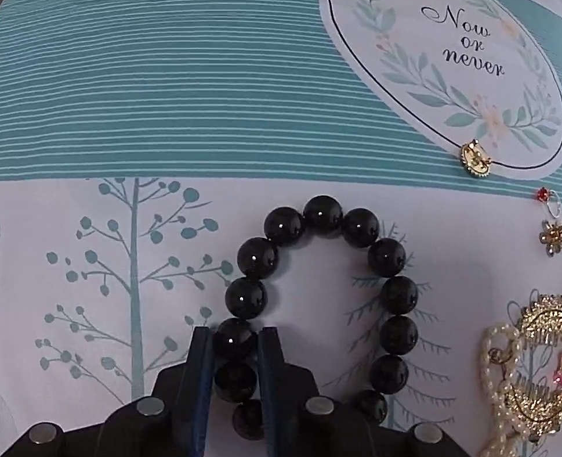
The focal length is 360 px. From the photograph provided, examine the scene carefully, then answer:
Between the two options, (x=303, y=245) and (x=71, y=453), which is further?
(x=303, y=245)

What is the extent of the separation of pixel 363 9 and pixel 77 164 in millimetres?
187

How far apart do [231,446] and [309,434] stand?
0.197 feet

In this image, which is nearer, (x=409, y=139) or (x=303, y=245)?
(x=303, y=245)

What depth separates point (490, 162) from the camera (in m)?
0.159

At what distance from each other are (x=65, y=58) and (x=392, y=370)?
0.722 feet

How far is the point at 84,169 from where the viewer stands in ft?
0.456

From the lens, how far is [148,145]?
0.145 m

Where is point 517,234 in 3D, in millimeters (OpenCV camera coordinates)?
(125, 2, 157)

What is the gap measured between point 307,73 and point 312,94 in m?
0.014

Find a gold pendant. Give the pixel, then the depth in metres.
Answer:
(477, 158), 0.160 metres

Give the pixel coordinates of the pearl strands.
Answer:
(499, 416)

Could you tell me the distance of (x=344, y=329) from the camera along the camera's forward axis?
13.4 cm

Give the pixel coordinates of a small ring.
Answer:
(551,204)

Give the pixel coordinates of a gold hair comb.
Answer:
[548, 369]

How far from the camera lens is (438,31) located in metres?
0.193

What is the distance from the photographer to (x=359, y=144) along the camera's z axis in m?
0.158

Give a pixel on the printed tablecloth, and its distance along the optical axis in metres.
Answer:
(142, 67), 0.157 metres

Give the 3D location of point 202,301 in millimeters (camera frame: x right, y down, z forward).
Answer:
(-29, 27, 130)

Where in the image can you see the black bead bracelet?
(322,317)

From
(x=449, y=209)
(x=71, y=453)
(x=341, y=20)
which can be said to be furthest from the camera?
(x=341, y=20)

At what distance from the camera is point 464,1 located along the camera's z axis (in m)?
0.212

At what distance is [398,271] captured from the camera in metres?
0.133
